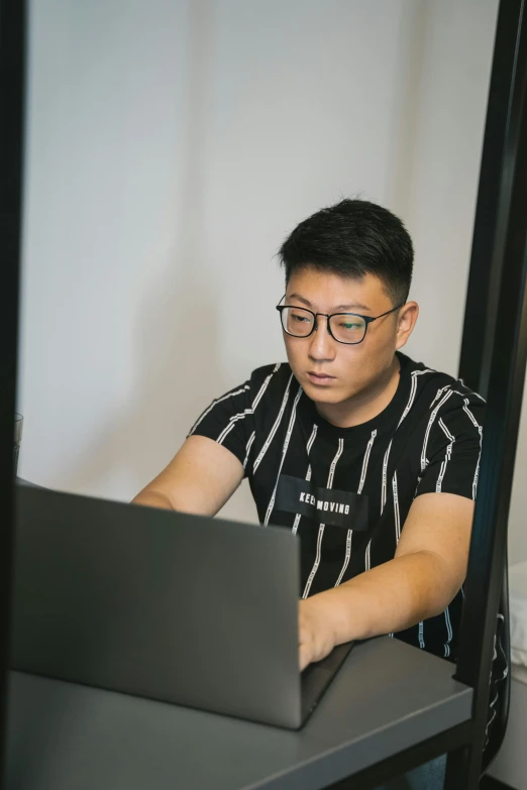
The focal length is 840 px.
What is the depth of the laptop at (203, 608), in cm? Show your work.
Edge pixels: (14, 586), (352, 646)
Physical span: about 32.4 cm
Span in the image = sqrt((352 - 14)^2 + (646 - 586)^2) = 343 px
Depth = focal length * physical span / span in the image = 840 * 32.4 / 343 = 79.3 cm
